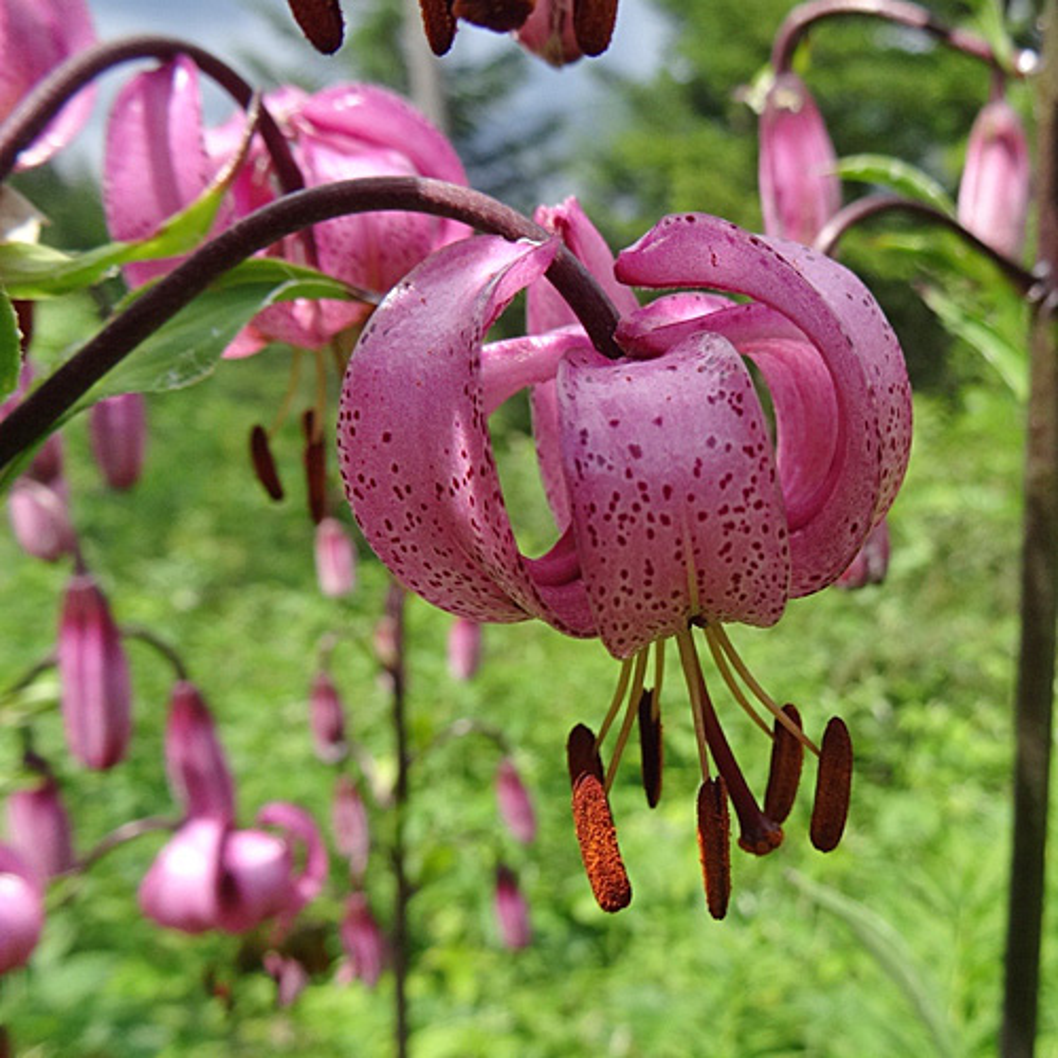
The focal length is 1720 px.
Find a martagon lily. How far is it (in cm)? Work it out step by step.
Position in the image: (637, 483)
Endpoints: (523, 242), (822, 845)
Size in pixels = sqrt((822 - 523)**2 + (845 - 242)**2) = 673 px
Real size ~ 4.4 cm
Depth = focal length * real size / size in pixels = 1720 * 4.4 / 673 = 11.2 cm
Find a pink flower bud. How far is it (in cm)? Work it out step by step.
Position in the image: (94, 678)
Endpoints: (81, 574), (102, 767)
Size in pixels = sqrt((102 - 81)**2 + (767 - 574)**2) = 194 px
Real size ~ 2.9 cm
Depth = focal length * real size / size in pixels = 1720 * 2.9 / 194 = 25.7 cm
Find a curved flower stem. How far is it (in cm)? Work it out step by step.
Position in the image: (929, 214)
Endpoints: (838, 210), (1037, 276)
Size in pixels = sqrt((1037 - 838)**2 + (276 - 210)**2) = 210 px
Real size ~ 2.4 cm
Depth = focal length * real size / size in pixels = 1720 * 2.4 / 210 = 19.7 cm
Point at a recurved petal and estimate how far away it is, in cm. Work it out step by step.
Position in the image: (445, 441)
Endpoints: (424, 263), (466, 614)
Size in pixels = sqrt((466 - 424)**2 + (614 - 263)**2) = 354 px
Real size ~ 2.3 cm
Depth = focal length * real size / size in pixels = 1720 * 2.3 / 354 = 11.2 cm
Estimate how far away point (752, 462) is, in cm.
10.8
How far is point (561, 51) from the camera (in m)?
0.145
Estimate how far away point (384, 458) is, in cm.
11.3
